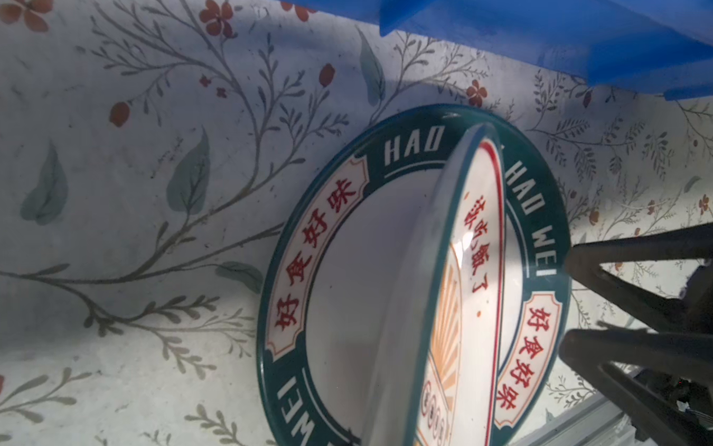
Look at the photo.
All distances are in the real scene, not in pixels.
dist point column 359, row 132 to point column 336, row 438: 14.2 cm.
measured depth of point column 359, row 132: 17.7 cm.
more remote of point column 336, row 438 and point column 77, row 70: Point column 336, row 438.
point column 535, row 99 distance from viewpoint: 22.8 cm.
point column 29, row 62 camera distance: 12.2 cm.
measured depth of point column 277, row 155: 16.0 cm.
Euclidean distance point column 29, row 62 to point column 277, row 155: 8.3 cm.
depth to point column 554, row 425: 27.8 cm.
